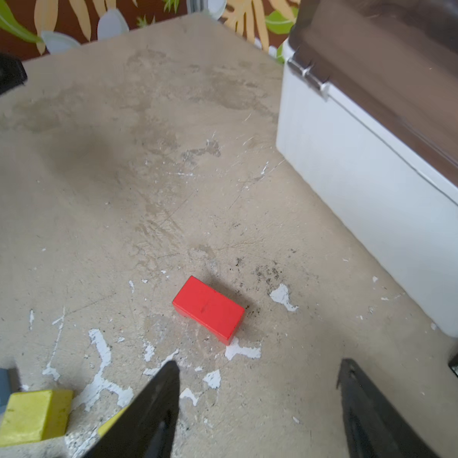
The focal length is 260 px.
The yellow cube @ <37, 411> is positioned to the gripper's left.
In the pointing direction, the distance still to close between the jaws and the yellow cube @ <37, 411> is 2 inches.
